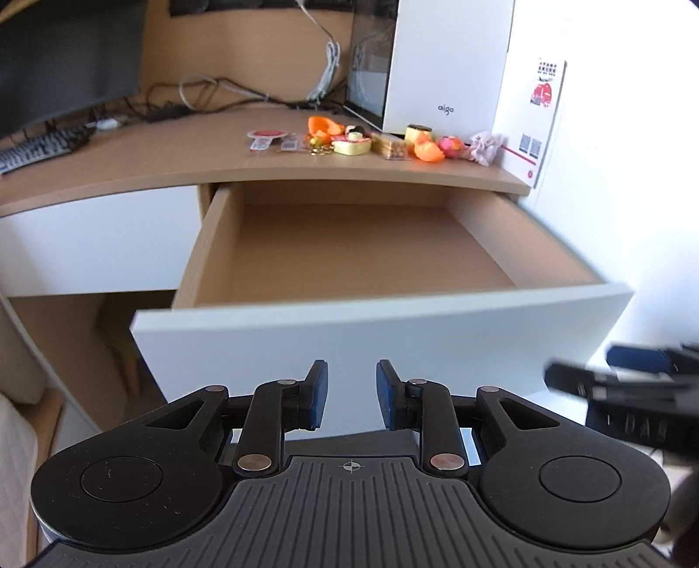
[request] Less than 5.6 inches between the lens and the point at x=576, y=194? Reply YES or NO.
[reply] NO
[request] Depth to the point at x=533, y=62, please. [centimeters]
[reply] 36.5
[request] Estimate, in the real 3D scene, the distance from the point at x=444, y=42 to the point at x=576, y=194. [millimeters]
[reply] 309
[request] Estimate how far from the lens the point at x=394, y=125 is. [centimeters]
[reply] 46.6
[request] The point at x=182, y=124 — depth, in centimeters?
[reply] 58.7
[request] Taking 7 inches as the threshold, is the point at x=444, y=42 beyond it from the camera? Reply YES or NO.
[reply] YES
